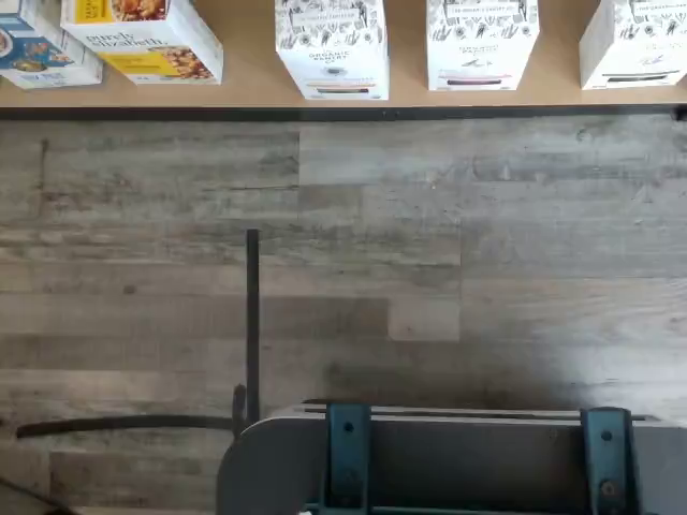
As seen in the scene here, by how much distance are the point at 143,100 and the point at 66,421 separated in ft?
1.648

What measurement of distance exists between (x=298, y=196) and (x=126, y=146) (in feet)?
0.958

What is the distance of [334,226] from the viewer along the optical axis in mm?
980

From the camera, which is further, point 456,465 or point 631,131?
point 631,131

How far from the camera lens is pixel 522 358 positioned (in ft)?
3.051

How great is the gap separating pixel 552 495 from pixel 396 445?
15.2 cm

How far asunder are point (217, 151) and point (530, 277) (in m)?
0.514

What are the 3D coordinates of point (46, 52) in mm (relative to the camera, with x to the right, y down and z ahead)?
(-403, -286, 859)

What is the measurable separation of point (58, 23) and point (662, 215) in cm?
85.9

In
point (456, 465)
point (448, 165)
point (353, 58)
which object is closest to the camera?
point (456, 465)

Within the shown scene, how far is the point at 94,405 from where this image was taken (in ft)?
3.286

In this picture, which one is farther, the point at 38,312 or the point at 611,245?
the point at 38,312

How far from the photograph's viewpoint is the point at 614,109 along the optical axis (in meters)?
0.919

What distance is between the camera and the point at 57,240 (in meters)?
1.035

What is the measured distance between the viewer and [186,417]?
98.0 centimetres

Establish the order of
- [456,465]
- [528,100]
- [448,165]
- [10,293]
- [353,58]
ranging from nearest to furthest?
[456,465] < [353,58] < [528,100] < [448,165] < [10,293]

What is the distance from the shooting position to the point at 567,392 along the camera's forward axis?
92.0 centimetres

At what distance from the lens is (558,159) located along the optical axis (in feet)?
3.106

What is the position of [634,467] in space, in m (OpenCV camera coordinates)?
(0.245, 0.172, 0.565)

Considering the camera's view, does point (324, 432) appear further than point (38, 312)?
No

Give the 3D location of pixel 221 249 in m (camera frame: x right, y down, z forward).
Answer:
(-0.203, -0.031, 1.000)

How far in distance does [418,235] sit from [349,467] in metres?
0.445

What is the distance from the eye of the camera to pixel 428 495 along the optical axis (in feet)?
2.066
